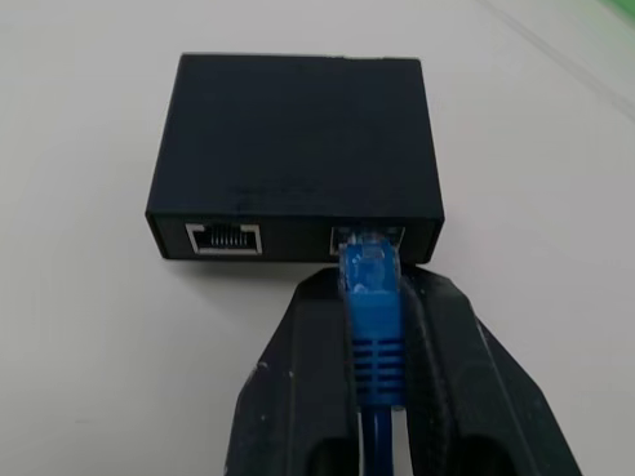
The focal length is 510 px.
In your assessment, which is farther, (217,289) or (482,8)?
(482,8)

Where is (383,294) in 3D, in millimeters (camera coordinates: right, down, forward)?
(11, 9, 82)

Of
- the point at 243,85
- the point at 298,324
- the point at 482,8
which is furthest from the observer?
the point at 482,8

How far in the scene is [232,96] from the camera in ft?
0.334

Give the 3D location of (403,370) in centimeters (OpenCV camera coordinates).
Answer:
(1.3, 2.1, 8.0)

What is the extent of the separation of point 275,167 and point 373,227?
0.83 inches

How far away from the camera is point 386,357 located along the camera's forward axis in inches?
3.15

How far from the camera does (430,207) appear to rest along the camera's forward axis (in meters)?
0.092

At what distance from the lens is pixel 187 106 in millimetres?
100

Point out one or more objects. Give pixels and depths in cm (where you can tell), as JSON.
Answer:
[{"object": "box", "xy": [298, 141], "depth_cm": 9.6}, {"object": "blue Ethernet cable", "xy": [371, 316]}]

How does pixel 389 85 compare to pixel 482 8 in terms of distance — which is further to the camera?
pixel 482 8

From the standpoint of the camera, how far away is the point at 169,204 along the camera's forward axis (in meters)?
0.089

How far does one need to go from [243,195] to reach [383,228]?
0.084 feet

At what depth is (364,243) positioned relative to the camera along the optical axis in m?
0.088

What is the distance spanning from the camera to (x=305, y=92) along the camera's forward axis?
0.335 feet

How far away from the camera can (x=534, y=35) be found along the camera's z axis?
7.34 inches

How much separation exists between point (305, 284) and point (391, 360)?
0.063 feet

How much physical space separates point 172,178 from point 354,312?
0.134 ft
